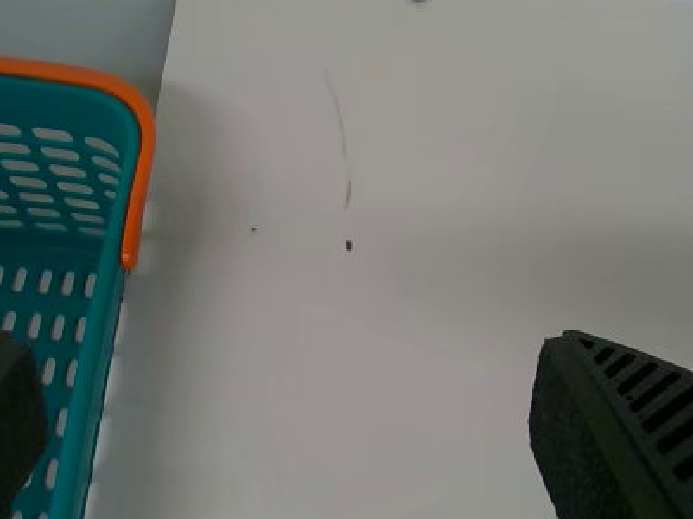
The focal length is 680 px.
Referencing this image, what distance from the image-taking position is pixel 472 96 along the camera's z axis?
46.5 centimetres

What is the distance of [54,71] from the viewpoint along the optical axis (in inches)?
15.09

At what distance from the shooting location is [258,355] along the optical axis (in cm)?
37.8

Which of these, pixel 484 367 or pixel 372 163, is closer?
pixel 484 367

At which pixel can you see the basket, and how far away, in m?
[94,390], 0.325 m

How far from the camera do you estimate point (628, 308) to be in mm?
408

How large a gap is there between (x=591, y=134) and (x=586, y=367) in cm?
39.4

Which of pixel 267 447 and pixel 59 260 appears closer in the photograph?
pixel 267 447

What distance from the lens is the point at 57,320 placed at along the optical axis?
1.683 ft

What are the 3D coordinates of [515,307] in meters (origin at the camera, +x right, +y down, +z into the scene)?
(0.101, 0.029, 0.403)

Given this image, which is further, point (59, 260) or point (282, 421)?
point (59, 260)

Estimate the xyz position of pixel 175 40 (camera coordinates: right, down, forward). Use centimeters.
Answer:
(-11.7, -14.9, 46.6)

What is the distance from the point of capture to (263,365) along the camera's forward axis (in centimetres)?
37.6

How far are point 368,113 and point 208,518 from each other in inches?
10.61

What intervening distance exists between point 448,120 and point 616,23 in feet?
0.52

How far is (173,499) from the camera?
34.3cm

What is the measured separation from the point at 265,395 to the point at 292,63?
9.00 inches

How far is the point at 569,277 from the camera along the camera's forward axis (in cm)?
41.4
